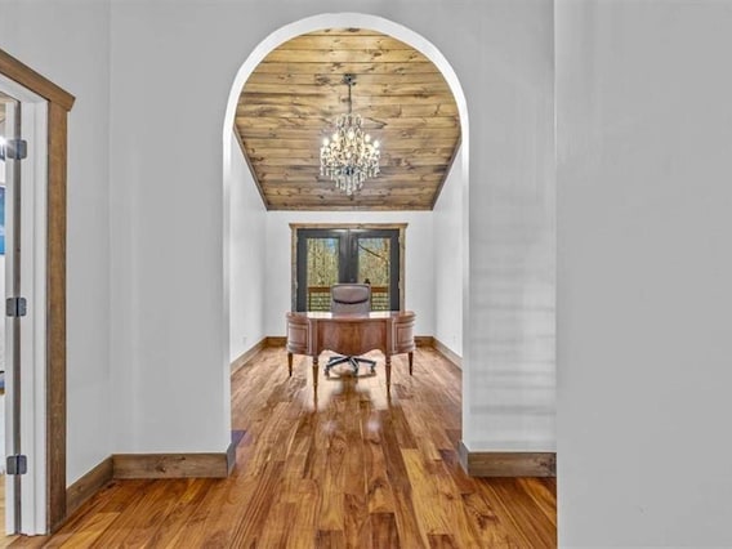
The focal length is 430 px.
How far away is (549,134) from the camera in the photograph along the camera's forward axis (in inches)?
101

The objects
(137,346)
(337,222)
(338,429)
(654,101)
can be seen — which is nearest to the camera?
(654,101)

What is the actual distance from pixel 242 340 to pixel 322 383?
1.67 metres

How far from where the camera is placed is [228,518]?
2.01m

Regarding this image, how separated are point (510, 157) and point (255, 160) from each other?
425 centimetres

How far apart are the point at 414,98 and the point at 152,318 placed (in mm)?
3821

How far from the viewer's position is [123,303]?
241cm

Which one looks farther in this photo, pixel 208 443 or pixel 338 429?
pixel 338 429

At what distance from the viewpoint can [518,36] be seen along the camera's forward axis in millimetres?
2569

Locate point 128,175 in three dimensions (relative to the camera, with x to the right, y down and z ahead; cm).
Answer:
(-137, -57, 241)

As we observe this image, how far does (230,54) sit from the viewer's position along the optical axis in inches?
97.6

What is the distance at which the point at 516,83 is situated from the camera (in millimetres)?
2566

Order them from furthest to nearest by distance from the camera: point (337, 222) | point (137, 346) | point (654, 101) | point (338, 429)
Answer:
point (337, 222), point (338, 429), point (137, 346), point (654, 101)

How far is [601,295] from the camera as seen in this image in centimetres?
81

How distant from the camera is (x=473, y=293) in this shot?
2.55 metres

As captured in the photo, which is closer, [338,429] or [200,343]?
[200,343]

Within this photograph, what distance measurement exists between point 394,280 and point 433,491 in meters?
5.36

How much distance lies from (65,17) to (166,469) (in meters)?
2.40

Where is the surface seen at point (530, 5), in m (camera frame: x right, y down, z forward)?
(0.96, -1.58, 2.56)

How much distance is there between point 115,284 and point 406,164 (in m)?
4.56

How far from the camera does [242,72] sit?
2525mm

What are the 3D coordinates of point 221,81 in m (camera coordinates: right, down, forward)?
(-0.85, -1.13, 2.47)
